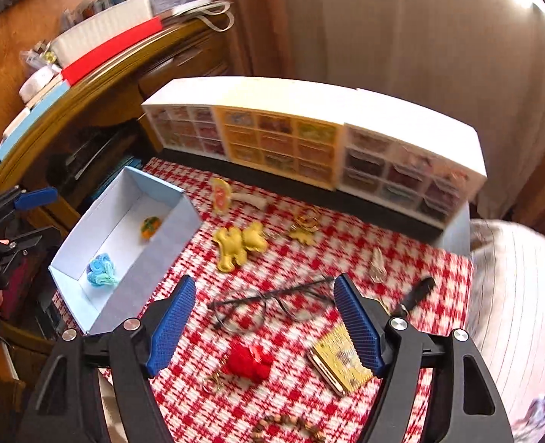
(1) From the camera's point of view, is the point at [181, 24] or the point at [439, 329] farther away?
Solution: That would be the point at [181, 24].
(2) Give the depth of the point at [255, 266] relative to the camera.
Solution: Estimated at 27.8cm.
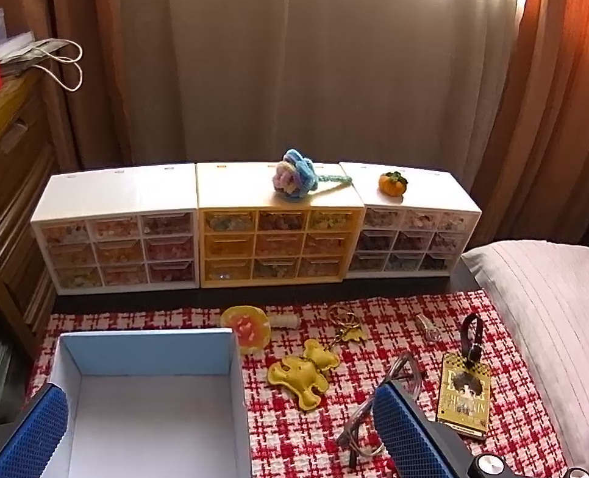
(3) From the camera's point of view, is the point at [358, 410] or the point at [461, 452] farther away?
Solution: That would be the point at [358, 410].
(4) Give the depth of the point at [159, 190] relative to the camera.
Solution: Estimated at 37.8cm.
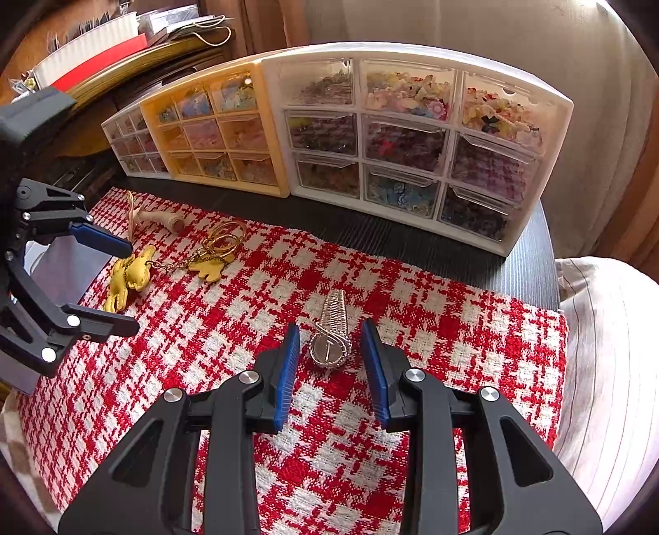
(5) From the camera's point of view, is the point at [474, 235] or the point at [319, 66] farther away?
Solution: That would be the point at [474, 235].
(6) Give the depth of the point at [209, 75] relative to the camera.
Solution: Estimated at 13.2cm.
